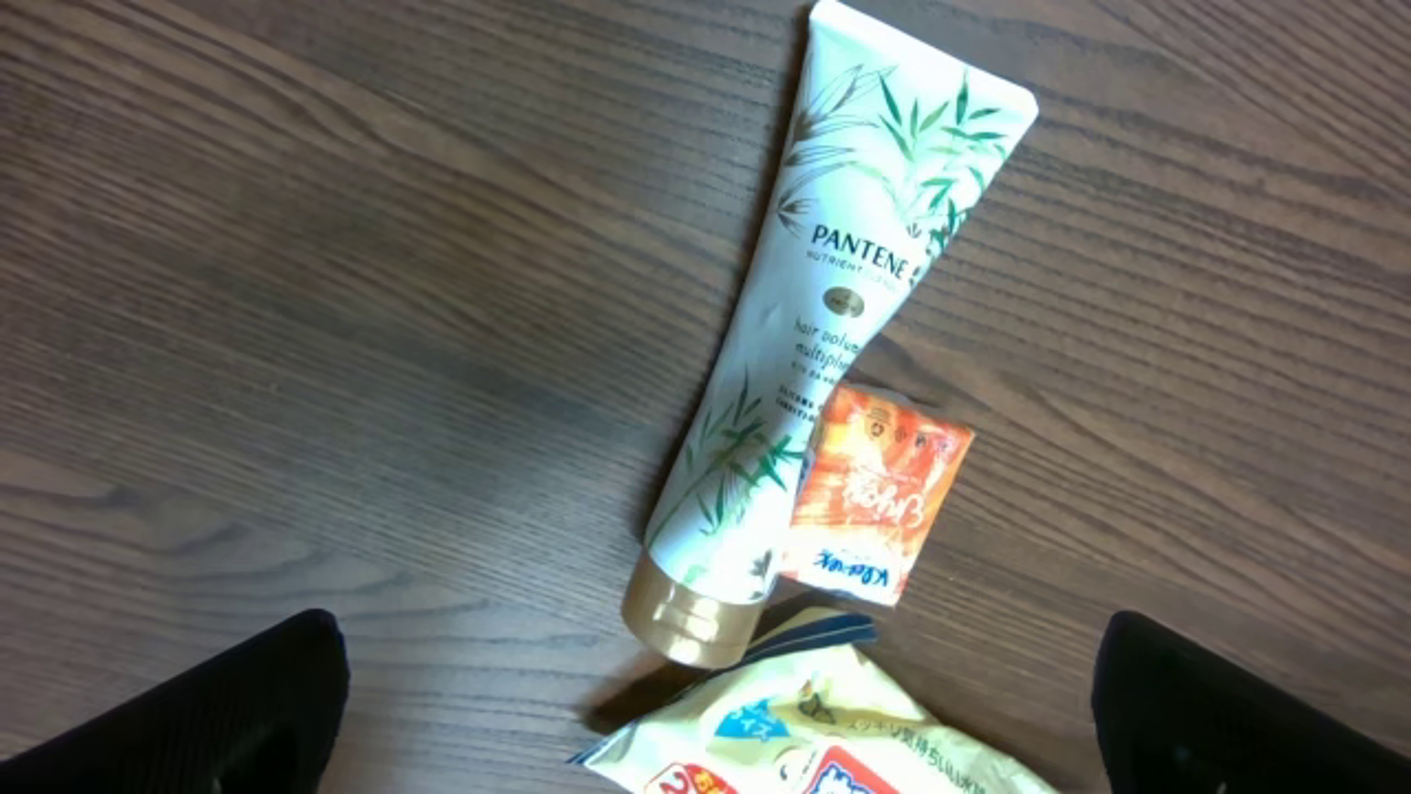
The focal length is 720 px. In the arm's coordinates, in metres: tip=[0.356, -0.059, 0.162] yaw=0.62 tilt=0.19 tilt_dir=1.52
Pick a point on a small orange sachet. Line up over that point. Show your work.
Small orange sachet: pixel (885, 453)
Where the gripper would land: (648, 350)
Gap right in the image ≈ 0.080 m
Gap up in the image ≈ -0.030 m
Image right, in the arm's axes = (cos(yaw), sin(yaw)) = (cos(0.62), sin(0.62)) = (0.814, 0.581)
Image up, in the arm's axes = (-sin(yaw), cos(yaw)) = (-0.581, 0.814)
Move = gap right × image right + gap up × image up = 0.080 × (0.814, 0.581) + (-0.030) × (-0.581, 0.814) = (0.083, 0.022) m
Target = tip + move = (0.356, -0.059) + (0.083, 0.022) = (0.439, -0.037) m
Distance to move = √(0.083² + 0.022²) = 0.086 m
Lined up already (within 0.02 m)? 0.086 ≥ 0.02, so no
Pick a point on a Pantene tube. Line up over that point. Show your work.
Pantene tube: pixel (909, 124)
Where the gripper would land: (648, 350)
Gap right in the image ≈ 0.078 m
Gap up in the image ≈ 0.076 m
Image right, in the arm's axes = (cos(yaw), sin(yaw)) = (cos(0.62), sin(0.62)) = (0.814, 0.581)
Image up, in the arm's axes = (-sin(yaw), cos(yaw)) = (-0.581, 0.814)
Move = gap right × image right + gap up × image up = 0.078 × (0.814, 0.581) + 0.076 × (-0.581, 0.814) = (0.019, 0.107) m
Target = tip + move = (0.356, -0.059) + (0.019, 0.107) = (0.375, 0.048) m
Distance to move = √(0.019² + 0.107²) = 0.109 m
Lined up already (within 0.02 m)? 0.109 ≥ 0.02, so no
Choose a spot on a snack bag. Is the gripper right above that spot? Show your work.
Snack bag: pixel (801, 724)
Where the gripper would land: (648, 350)
Gap right in the image ≈ 0.058 m
Gap up in the image ≈ -0.149 m
Image right, in the arm's axes = (cos(yaw), sin(yaw)) = (cos(0.62), sin(0.62)) = (0.814, 0.581)
Image up, in the arm's axes = (-sin(yaw), cos(yaw)) = (-0.581, 0.814)
Move = gap right × image right + gap up × image up = 0.058 × (0.814, 0.581) + (-0.149) × (-0.581, 0.814) = (0.134, -0.088) m
Target = tip + move = (0.356, -0.059) + (0.134, -0.088) = (0.490, -0.147) m
Distance to move = √(0.134² + (-0.088)²) = 0.160 m
Lined up (within 0.02 m)? 0.160 ≥ 0.02, so no
